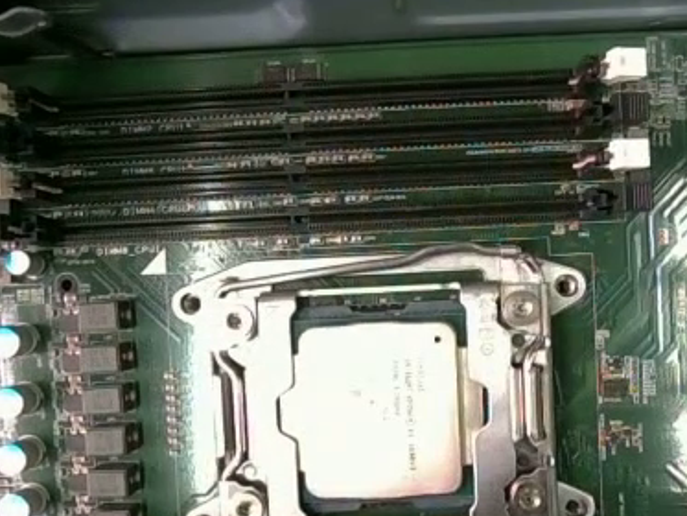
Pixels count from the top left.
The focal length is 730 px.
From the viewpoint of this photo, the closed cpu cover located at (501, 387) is 17.1 centimetres away.
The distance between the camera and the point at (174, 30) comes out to 18.7 centimetres.
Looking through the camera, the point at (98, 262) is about 19.0 centimetres away.
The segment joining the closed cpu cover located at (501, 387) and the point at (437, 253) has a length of 3.6 centimetres.
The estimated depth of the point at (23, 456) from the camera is 18.1 centimetres.
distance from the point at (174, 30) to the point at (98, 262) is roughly 6.1 centimetres
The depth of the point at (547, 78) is 17.9 centimetres.
